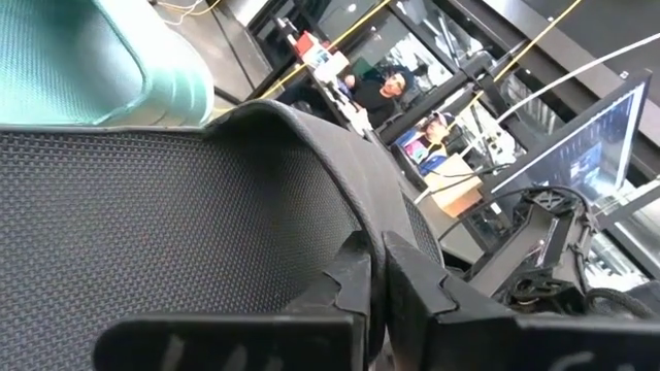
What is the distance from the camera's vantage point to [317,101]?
8.282ft

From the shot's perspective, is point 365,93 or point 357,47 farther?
point 357,47

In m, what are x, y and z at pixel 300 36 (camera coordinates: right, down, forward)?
(-0.244, -1.146, 2.501)

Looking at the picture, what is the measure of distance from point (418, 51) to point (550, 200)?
3428 mm

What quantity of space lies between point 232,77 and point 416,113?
9.048ft

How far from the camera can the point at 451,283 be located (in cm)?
6.9

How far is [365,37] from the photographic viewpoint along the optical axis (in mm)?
3825

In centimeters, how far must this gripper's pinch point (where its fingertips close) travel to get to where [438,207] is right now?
109.1

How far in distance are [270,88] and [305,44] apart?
68.0cm

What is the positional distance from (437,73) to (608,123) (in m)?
2.910

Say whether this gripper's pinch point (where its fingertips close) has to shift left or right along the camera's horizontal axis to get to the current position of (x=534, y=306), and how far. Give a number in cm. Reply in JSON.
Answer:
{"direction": "right", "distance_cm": 20.4}

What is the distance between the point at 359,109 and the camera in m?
2.375

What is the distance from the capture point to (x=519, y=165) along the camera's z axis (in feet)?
2.371

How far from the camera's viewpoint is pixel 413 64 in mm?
3521

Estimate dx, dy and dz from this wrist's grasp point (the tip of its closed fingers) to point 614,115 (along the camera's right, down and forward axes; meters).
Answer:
(0.602, -0.178, 0.611)

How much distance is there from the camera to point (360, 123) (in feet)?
7.095

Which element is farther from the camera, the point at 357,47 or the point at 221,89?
the point at 357,47

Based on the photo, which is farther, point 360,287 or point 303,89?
point 303,89

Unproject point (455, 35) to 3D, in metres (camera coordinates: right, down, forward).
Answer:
(1.305, -1.639, 3.544)

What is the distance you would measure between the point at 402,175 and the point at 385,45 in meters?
3.105

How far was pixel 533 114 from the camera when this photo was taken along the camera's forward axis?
10.924ft

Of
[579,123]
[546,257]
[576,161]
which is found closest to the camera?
[546,257]

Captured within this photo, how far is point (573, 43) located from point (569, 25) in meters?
0.201

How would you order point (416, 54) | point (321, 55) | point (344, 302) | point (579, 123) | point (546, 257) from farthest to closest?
point (416, 54) → point (321, 55) → point (579, 123) → point (546, 257) → point (344, 302)

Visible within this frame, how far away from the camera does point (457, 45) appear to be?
138.27 inches

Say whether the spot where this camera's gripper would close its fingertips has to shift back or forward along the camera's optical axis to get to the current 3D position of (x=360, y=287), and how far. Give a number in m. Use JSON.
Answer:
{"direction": "back", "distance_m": 0.041}

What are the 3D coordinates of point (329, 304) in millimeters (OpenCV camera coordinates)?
(-1, 21, 61)
